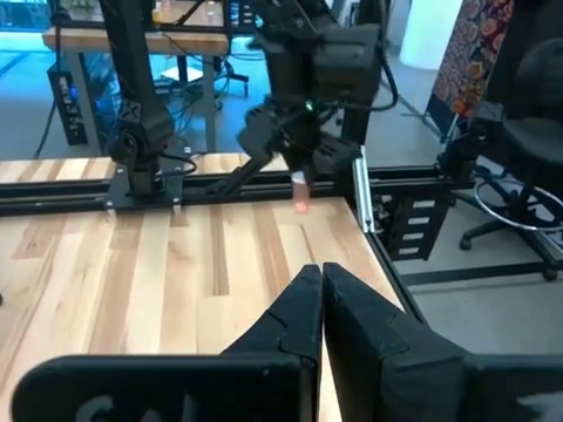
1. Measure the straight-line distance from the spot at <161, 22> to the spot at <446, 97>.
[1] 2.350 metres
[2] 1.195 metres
1
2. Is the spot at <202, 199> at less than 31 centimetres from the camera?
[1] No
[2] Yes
1
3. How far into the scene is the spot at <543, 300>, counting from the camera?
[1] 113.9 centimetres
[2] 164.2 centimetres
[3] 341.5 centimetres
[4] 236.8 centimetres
2
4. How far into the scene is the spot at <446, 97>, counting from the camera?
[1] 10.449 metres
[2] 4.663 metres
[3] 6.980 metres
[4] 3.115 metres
4
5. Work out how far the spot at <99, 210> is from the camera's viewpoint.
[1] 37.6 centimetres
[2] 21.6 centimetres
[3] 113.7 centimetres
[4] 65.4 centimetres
4
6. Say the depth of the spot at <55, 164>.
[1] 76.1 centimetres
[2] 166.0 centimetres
1
